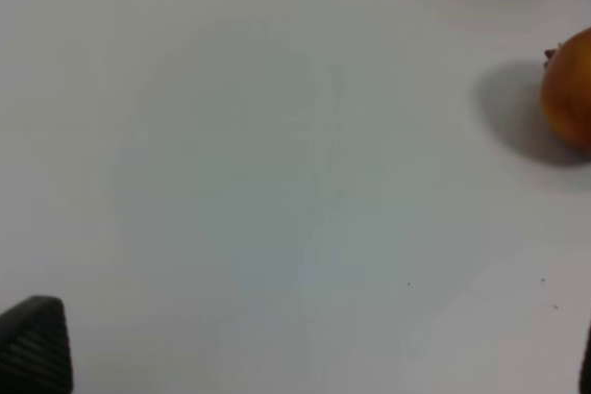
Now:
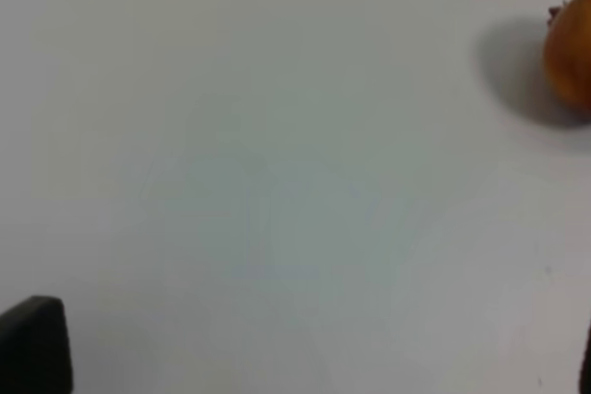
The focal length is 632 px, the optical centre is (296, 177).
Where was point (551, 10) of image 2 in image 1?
[547, 53]
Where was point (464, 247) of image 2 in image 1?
[467, 281]
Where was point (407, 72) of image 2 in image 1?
[408, 112]
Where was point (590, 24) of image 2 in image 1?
[585, 63]
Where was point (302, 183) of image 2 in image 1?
[305, 217]
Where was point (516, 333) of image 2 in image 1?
[521, 367]
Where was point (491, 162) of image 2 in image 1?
[492, 198]
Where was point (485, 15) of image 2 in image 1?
[483, 59]
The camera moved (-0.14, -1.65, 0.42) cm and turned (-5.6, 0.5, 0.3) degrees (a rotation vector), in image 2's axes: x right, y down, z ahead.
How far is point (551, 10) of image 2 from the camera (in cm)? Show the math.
Same point in image 1: (547, 53)
Lens distortion: small
With the camera's turn undone = (547, 53) rotated by (5.6, -0.5, -0.3) degrees = (546, -13)
Shift in y = -13 − 10 = -23 px
Pixels from centre = -13 − 177 = -190 px
Depth = (focal length × move down − pixels from centre × move ahead) / shift = (632 × (-1.65) − (-190) × 0.42) / (-23) = (-1042.8 − (-79.8)) / (-23) = -963 / (-23) = 41.9 cm
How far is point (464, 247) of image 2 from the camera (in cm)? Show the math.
Same point in image 1: (467, 281)
Lens distortion: small
With the camera's turn undone = (467, 281) rotated by (5.6, -0.5, -0.3) degrees = (460, 217)
Shift in y = 217 − 247 = -30 px
Pixels from centre = 217 − 177 = 40 px
Depth = (focal length × move down − pixels from centre × move ahead) / shift = (632 × (-1.65) − 40 × 0.42) / (-30) = (-1042.8 − 16.8) / (-30) = -1059.6 / (-30) = 35.3 cm
